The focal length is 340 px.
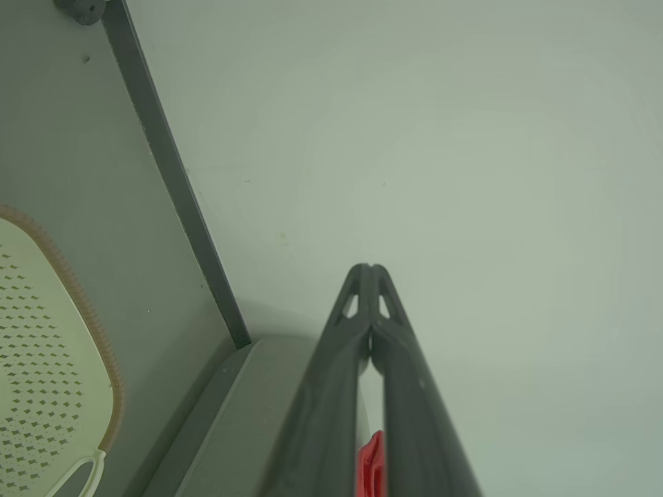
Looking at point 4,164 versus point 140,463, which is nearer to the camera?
point 4,164

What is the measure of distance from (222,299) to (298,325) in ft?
0.599

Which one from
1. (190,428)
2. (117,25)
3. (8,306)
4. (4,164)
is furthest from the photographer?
(190,428)

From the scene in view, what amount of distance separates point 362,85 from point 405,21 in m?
0.103

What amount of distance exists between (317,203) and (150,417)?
514mm

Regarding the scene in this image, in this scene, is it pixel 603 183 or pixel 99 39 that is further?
pixel 99 39

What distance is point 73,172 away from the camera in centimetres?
53.3

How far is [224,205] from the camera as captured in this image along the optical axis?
2.225 feet

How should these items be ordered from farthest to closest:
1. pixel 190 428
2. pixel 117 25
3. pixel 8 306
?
pixel 190 428, pixel 117 25, pixel 8 306

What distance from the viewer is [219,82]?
574mm

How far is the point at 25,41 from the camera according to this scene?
48.5 centimetres

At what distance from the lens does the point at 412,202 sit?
0.594m

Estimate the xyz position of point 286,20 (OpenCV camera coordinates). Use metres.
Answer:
(-0.066, -0.340, 0.518)

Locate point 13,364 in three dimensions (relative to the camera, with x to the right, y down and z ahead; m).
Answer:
(-0.349, 0.128, 0.382)

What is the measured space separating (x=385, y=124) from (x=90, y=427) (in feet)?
1.860

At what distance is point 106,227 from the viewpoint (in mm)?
559

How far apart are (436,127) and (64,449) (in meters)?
0.648

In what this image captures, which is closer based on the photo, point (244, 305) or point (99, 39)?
point (99, 39)

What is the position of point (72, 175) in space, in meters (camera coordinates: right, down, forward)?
(-0.384, -0.108, 0.531)

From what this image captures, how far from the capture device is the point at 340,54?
0.524 metres

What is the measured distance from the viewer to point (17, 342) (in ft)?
1.216

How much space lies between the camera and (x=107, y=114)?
0.572 m

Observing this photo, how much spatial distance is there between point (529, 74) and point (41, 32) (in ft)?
2.288
